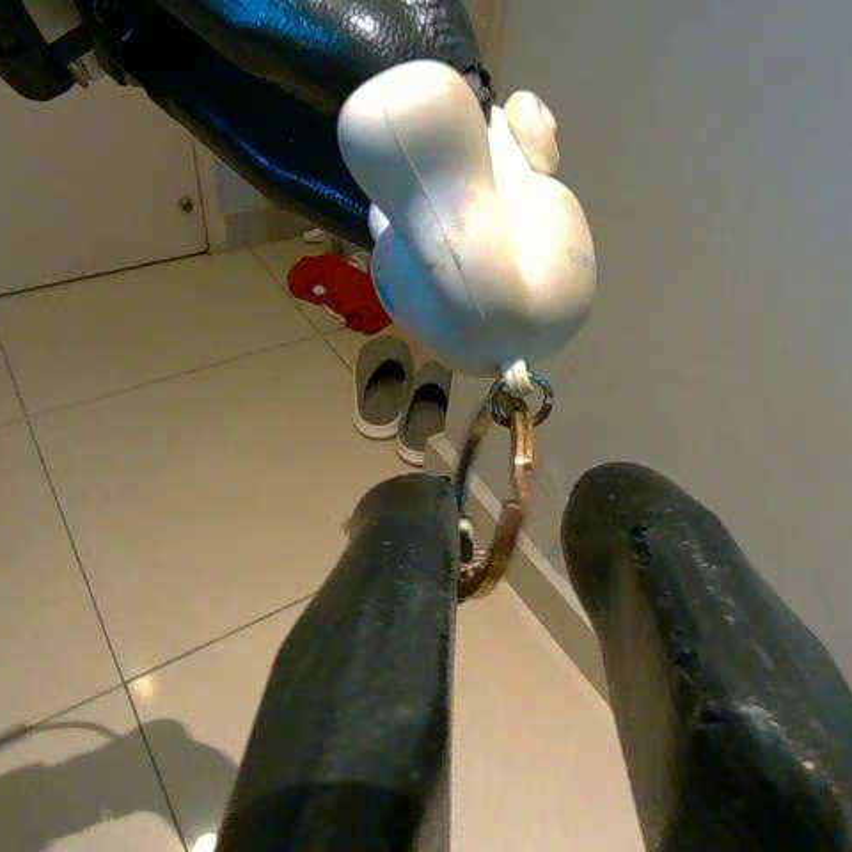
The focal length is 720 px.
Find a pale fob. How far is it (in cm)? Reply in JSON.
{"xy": [483, 265], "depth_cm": 9.3}
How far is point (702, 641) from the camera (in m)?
0.061
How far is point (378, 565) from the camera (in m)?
0.071
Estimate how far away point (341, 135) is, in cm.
8.9
